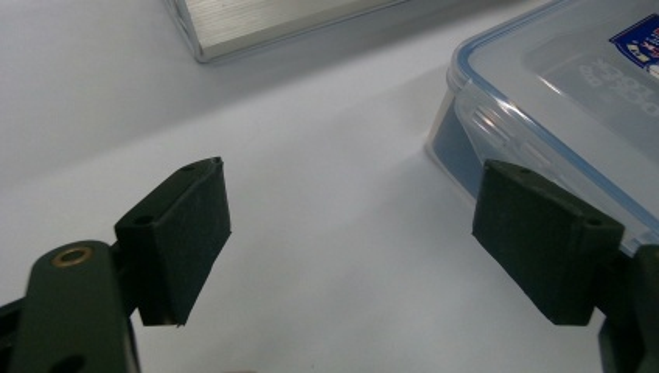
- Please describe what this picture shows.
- Two dark gripper jaws extend over a white surface, with a transparent plastic container on the right and part of a silver metallic object at the top.
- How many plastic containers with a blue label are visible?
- One container
- In this image, is the container seen at <560, 94> over 0.3 metres away from the camera? (Y/N)
- N
- how far is the spot at <395, 165> from the container seen at <560, 94> in real life
I need it in m. No need to be exact. Reply in plain English.
- My estimate is 0.09 metres.
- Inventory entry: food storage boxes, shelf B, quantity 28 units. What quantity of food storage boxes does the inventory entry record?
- The inventory entry records a quantity of 28 units.
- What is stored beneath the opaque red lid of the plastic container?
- The lid of the container is not opaque red; it is clear.
